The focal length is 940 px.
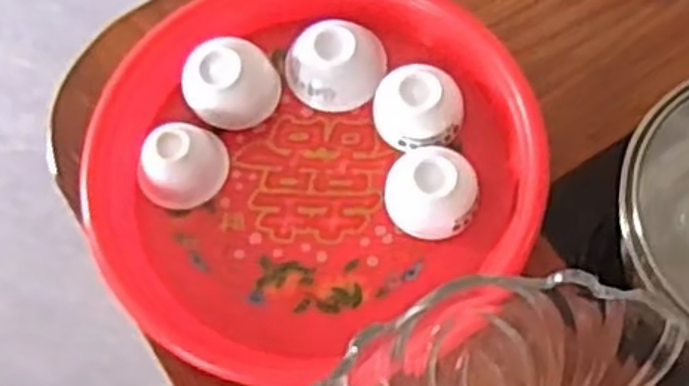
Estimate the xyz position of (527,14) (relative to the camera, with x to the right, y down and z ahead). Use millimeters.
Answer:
(117, -114, 594)

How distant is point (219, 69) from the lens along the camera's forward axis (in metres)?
0.555

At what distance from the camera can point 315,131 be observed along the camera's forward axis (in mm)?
573

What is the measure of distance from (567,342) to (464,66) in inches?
7.67

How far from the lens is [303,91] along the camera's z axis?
579 mm

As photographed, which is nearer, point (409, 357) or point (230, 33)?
point (409, 357)

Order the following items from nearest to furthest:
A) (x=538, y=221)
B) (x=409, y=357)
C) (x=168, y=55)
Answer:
(x=409, y=357), (x=538, y=221), (x=168, y=55)

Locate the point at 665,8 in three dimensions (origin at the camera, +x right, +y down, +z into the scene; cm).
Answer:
(20.6, -11.9, 59.0)

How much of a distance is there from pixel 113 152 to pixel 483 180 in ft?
0.705

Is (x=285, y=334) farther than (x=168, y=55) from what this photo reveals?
No

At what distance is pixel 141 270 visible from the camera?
53.3 cm

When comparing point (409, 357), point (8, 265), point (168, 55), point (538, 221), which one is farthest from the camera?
point (8, 265)

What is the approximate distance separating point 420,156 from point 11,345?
92.9 centimetres

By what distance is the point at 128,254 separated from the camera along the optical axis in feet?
1.757

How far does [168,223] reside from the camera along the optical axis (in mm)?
552

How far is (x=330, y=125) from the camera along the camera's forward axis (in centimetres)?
57.3

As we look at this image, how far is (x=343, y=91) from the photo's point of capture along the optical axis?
574mm

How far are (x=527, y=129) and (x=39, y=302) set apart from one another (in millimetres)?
959

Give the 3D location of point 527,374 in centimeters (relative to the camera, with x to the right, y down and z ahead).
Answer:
(9.1, 9.0, 46.3)

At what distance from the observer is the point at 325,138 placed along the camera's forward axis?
22.47 inches

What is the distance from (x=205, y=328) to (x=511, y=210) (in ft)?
0.594

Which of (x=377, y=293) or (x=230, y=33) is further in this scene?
(x=230, y=33)

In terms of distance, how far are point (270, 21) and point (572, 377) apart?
0.942 ft
